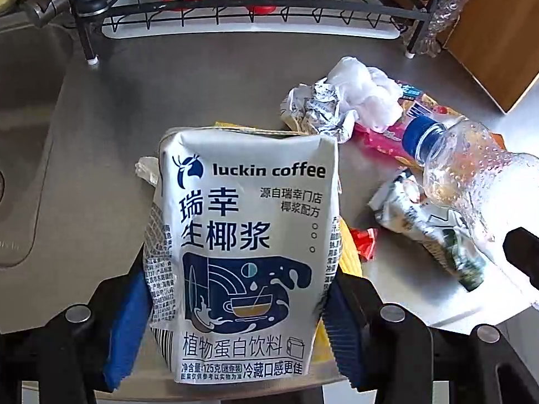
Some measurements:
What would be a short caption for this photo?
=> Gripper and litter beside a sink
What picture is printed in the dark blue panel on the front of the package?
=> It shows a cup on a saucer among wave-like swirls.
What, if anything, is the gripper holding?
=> A white and blue drink carton
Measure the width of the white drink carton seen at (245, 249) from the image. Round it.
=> 2in
